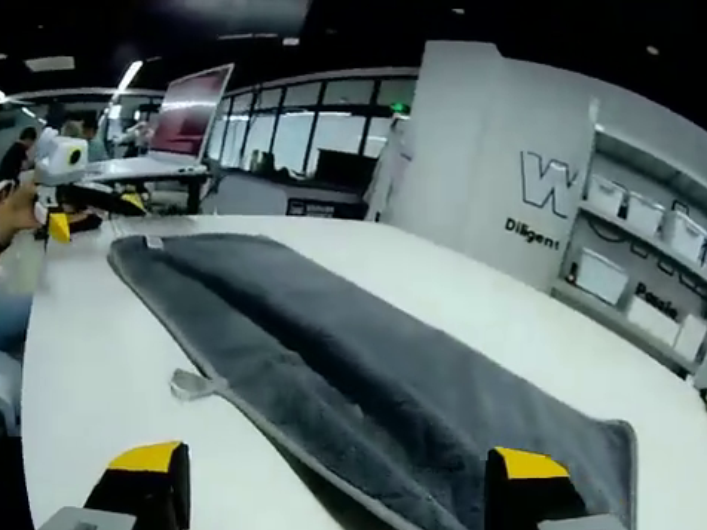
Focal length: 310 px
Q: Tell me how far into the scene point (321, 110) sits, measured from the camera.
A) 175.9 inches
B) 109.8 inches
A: A)
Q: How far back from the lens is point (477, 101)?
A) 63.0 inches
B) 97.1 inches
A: B)
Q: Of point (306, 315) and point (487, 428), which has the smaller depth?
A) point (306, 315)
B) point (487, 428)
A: B)
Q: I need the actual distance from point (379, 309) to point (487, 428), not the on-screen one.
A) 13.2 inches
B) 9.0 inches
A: B)
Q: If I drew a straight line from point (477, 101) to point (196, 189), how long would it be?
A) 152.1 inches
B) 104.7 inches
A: B)
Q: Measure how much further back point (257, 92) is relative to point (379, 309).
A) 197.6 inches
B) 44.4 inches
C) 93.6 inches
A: A)
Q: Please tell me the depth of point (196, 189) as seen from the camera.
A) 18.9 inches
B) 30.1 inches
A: B)
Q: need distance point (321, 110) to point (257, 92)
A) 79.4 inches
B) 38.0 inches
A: A)
